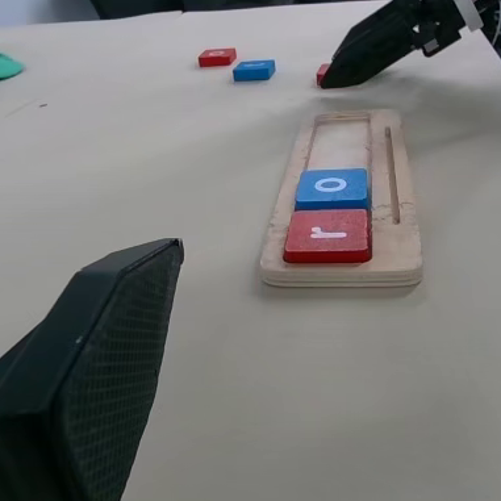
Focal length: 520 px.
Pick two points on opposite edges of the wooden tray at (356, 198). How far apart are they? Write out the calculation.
Real size: about 6.0 cm
Endpoints: (278, 198), (413, 198)
Size in pixels = 413 - 278 = 135 px
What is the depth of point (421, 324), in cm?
17.2
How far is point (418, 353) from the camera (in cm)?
16.1
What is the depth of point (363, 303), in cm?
18.2
